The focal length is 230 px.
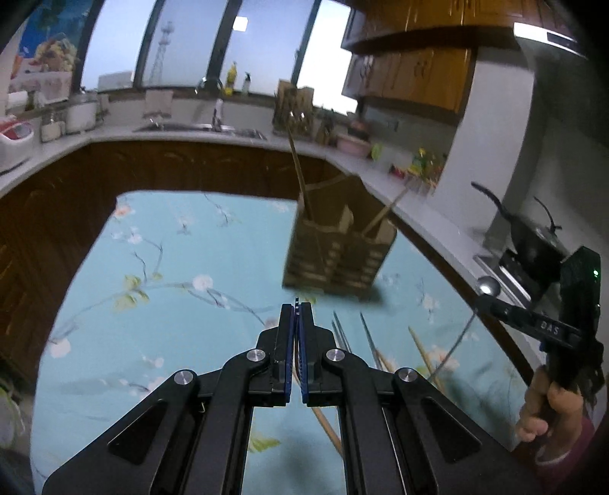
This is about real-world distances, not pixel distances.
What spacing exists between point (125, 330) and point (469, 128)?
123.2 centimetres

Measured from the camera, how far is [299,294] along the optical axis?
1.190 ft

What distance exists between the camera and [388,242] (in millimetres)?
323

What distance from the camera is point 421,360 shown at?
0.29 metres

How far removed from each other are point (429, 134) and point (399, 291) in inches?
49.19

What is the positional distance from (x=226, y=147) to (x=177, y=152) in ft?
0.90

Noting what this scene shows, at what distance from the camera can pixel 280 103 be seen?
1.37 meters

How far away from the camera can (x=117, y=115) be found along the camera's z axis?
119.2 centimetres

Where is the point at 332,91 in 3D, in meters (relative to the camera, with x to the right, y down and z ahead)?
(0.337, -1.363, 1.672)

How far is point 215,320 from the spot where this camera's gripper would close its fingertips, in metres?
0.19

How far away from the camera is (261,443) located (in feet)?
0.55

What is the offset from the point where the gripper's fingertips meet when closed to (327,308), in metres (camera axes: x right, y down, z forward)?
(0.053, 0.054, 0.220)

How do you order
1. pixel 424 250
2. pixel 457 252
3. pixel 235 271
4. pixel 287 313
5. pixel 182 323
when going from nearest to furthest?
pixel 287 313 → pixel 182 323 → pixel 235 271 → pixel 457 252 → pixel 424 250

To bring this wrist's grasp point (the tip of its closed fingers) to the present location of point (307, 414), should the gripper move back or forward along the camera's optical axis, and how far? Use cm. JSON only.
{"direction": "forward", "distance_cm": 7.5}

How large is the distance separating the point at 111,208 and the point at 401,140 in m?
1.96

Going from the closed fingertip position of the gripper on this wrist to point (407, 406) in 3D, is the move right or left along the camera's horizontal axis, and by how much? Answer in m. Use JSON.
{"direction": "right", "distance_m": 0.034}

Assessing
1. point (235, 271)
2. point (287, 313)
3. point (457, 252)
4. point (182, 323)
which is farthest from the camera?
point (457, 252)

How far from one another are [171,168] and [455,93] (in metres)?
1.47

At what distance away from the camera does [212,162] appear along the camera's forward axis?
1.17 metres

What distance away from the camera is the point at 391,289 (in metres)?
0.43

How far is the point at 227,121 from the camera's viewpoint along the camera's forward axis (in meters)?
1.50

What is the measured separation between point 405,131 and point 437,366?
1568 mm

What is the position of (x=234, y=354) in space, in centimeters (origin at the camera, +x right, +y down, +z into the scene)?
(-6.8, 12.1, 24.9)

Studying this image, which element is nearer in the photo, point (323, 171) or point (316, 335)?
point (316, 335)

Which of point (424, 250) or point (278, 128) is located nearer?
point (424, 250)

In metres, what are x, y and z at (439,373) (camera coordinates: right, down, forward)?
(0.224, 0.189, 0.272)
